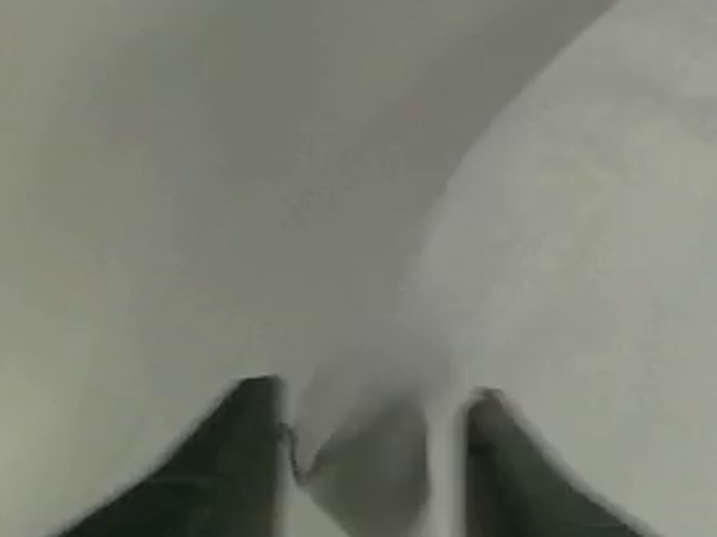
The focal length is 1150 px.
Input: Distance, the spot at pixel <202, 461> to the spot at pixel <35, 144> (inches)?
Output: 7.1
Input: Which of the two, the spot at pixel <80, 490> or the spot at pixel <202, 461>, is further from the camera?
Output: spot at pixel <80, 490>
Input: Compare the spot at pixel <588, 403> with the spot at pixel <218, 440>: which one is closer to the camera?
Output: spot at pixel <218, 440>
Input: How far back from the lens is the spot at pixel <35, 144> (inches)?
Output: 10.9
